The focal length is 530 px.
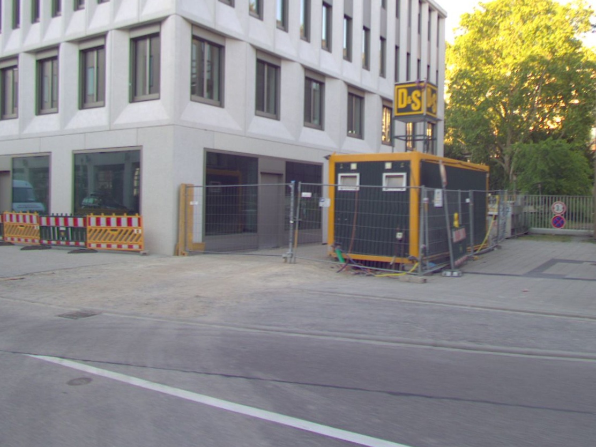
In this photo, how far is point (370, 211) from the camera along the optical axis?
13.2 meters

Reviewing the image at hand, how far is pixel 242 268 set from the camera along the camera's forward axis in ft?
41.3

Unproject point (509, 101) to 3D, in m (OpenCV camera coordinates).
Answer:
(23.24, -13.02, 57.20)

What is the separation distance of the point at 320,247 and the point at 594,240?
38.7 ft

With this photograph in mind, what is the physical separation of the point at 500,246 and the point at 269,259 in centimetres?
833

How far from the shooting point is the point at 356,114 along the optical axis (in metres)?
24.5

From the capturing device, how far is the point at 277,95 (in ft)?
62.6

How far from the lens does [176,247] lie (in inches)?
590

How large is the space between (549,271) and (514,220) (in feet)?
29.9

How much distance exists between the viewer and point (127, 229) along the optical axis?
15203mm

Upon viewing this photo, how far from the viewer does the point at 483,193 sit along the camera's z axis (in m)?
16.0

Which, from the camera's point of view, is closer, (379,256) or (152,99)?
(379,256)

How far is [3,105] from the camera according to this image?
20749mm

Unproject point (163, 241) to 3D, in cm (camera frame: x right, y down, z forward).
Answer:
(-371, 47, 1512)

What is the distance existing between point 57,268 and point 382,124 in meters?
17.6

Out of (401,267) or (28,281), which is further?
(401,267)

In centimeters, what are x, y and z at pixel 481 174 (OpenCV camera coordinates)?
(581, -150, 1660)

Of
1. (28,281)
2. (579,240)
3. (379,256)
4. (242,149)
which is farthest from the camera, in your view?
(579,240)

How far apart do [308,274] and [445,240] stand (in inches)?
133

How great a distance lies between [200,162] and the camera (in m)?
15.7

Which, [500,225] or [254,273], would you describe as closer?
[254,273]

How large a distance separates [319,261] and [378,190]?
2.57 metres

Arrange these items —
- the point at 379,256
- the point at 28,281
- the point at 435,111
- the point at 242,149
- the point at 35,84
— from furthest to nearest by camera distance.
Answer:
1. the point at 35,84
2. the point at 242,149
3. the point at 435,111
4. the point at 379,256
5. the point at 28,281
